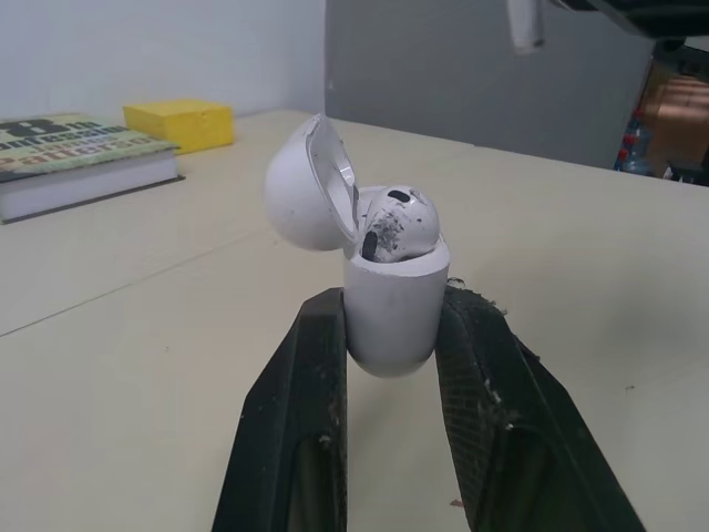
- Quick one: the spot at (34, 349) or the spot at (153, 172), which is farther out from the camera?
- The spot at (153, 172) is farther.
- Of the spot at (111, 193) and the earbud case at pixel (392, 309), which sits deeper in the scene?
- The spot at (111, 193) is further.
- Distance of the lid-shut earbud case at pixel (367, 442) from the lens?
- I can't see the lid-shut earbud case here.
